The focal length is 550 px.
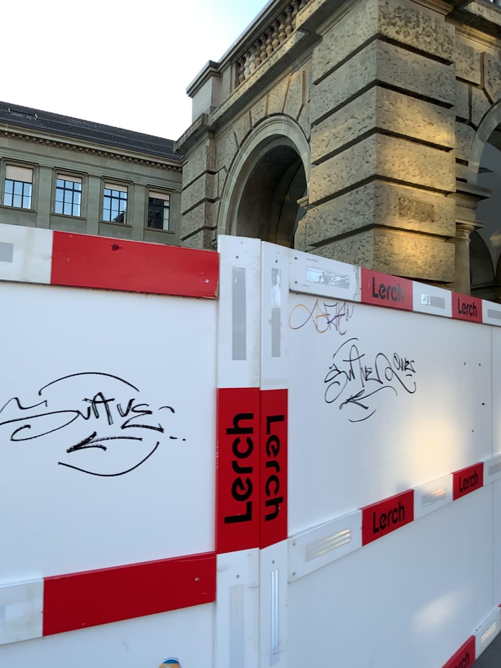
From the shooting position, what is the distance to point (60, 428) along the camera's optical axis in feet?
5.00

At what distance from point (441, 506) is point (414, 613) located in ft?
1.80

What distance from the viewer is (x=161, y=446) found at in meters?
1.67

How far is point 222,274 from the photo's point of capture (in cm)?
180

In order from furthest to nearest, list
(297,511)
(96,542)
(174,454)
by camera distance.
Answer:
(297,511), (174,454), (96,542)

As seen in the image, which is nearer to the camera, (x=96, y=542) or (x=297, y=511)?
(x=96, y=542)

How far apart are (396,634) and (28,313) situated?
7.00 feet

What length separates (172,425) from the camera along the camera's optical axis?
1687 millimetres

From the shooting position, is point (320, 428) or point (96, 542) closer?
point (96, 542)

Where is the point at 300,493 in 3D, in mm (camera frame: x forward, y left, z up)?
(1996, -182, -599)

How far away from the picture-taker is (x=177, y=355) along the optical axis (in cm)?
169

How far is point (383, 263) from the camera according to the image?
2.66 meters

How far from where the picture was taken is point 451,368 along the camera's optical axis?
3039 millimetres

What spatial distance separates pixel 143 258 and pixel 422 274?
1.63 meters

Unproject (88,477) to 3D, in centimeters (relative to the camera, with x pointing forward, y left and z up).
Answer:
(155, 45, -42)

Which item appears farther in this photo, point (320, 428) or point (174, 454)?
point (320, 428)

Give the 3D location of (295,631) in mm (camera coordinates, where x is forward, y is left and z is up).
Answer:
(1923, -157, -1057)

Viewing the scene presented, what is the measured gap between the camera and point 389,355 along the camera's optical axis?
250 cm

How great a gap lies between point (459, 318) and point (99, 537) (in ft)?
7.38

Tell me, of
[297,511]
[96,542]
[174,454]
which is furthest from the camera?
[297,511]

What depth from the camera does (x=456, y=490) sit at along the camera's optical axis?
302 centimetres

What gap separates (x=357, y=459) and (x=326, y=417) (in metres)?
0.30

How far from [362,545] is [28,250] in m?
1.70
